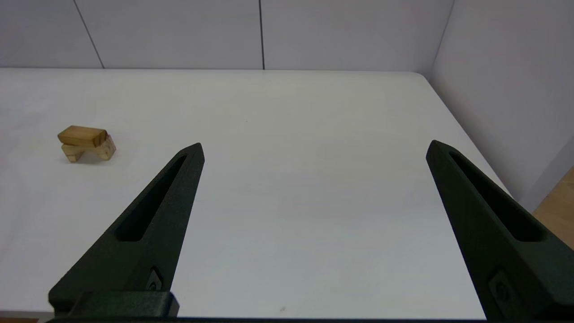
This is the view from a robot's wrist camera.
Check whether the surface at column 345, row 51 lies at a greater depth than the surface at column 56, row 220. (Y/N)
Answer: Y
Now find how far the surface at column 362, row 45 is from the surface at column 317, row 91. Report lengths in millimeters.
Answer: 160 mm
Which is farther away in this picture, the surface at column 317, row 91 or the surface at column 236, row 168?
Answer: the surface at column 317, row 91
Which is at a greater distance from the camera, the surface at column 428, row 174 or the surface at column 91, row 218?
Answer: the surface at column 428, row 174
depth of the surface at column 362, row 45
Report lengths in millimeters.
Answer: 643 mm
